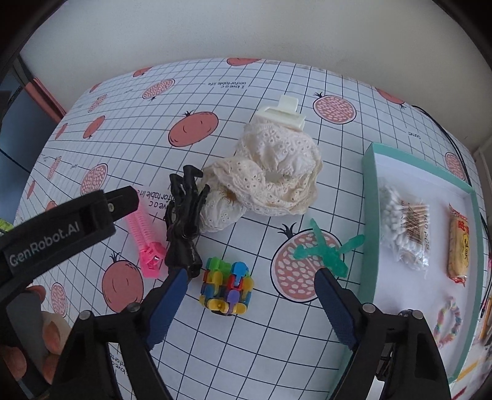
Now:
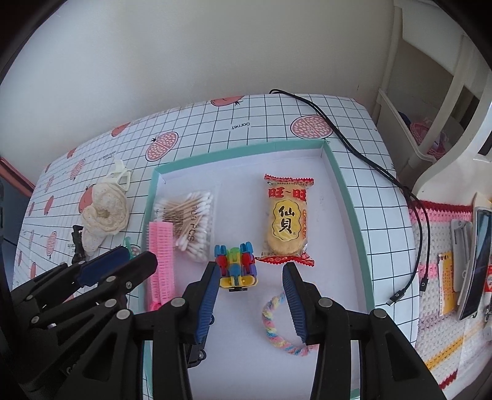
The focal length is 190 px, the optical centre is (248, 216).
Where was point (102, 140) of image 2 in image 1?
[209, 64]
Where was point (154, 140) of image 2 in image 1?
[319, 96]
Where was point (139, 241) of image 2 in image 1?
[335, 228]
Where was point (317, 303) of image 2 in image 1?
on the gripper
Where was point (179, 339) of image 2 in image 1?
on the gripper
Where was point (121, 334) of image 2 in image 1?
on the gripper
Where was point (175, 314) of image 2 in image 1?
on the gripper
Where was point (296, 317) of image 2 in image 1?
on the gripper
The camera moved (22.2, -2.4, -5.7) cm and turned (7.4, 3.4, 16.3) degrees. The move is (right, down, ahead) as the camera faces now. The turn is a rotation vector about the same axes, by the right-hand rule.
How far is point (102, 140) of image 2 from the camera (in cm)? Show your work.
Match in image 1: (209, 64)
Lens distortion: too large to triangulate
Depth ≈ 37.2 cm
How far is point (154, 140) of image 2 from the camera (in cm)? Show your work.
Match in image 1: (319, 96)
Lens distortion: too large to triangulate
Depth ≈ 31.0 cm
